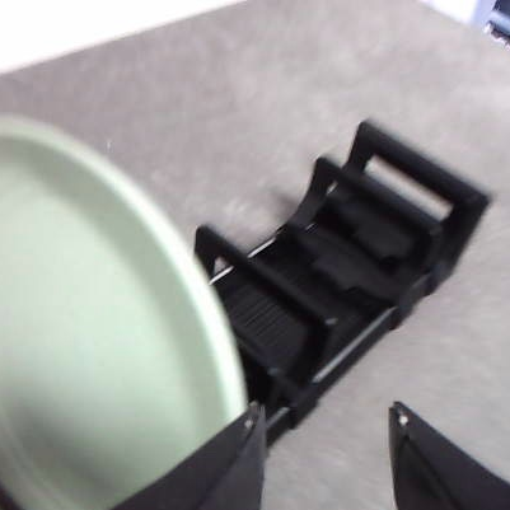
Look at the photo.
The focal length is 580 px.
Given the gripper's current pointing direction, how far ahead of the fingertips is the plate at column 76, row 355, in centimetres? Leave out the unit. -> 11.4
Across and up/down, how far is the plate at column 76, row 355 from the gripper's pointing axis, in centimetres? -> left: 10.9, down: 3.7
